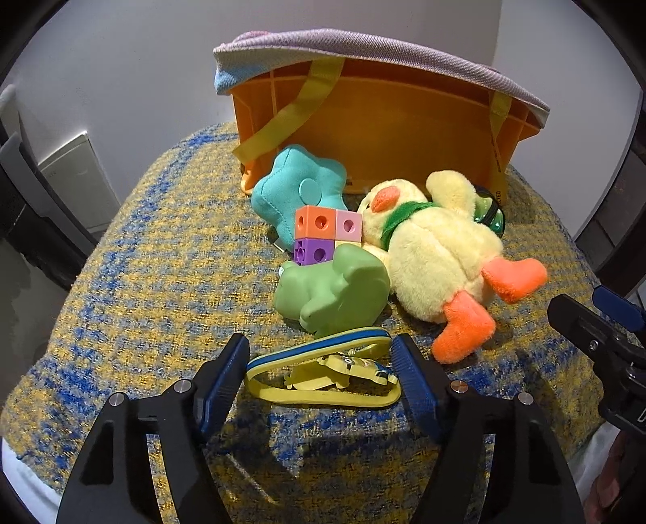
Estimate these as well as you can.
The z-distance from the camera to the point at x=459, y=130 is 16.4 cm.
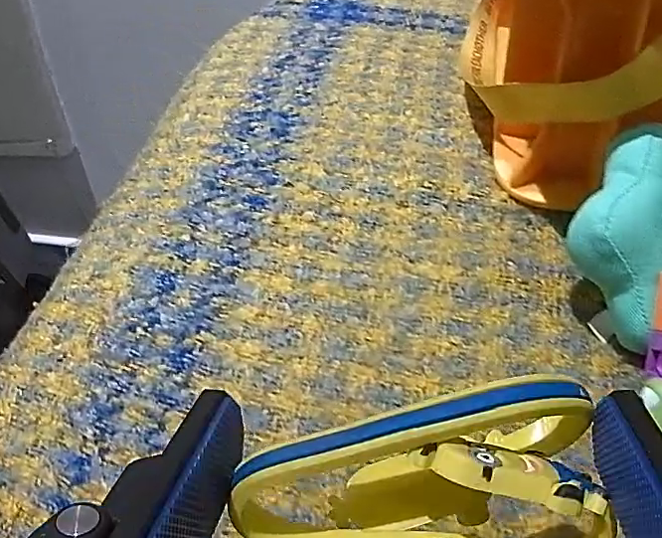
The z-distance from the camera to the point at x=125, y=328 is 21.6 cm.
